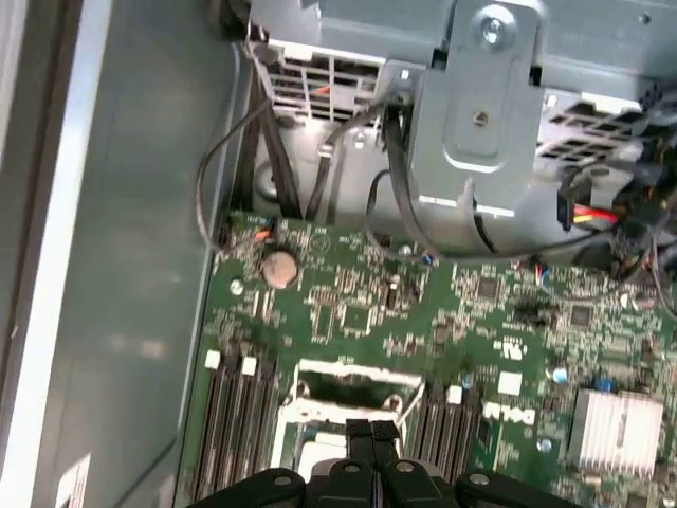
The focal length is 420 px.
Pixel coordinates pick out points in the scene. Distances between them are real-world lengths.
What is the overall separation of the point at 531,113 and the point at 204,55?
5.71 inches

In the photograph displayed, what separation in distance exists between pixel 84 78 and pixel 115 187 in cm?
4.1

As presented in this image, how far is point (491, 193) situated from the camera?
16.5 centimetres

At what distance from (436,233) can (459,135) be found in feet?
0.331

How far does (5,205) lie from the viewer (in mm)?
97

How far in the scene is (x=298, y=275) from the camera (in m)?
0.246

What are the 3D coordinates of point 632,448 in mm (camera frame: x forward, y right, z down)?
(239, 170, 109)

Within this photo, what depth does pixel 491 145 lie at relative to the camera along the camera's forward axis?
0.541 ft

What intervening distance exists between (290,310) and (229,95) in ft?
0.415

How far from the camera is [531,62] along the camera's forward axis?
0.166 m

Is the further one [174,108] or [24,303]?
[174,108]

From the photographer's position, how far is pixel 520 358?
0.246 meters

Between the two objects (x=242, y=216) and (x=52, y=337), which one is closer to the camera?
(x=52, y=337)

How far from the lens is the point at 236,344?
9.65 inches

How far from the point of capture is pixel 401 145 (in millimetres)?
175

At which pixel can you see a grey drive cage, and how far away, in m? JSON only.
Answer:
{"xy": [476, 116], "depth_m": 0.165}

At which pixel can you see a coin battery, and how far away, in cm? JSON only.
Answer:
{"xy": [279, 267], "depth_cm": 24.0}

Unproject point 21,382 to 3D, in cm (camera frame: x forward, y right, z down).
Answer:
(9.7, -7.4, 2.9)

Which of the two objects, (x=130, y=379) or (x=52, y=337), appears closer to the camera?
(x=52, y=337)
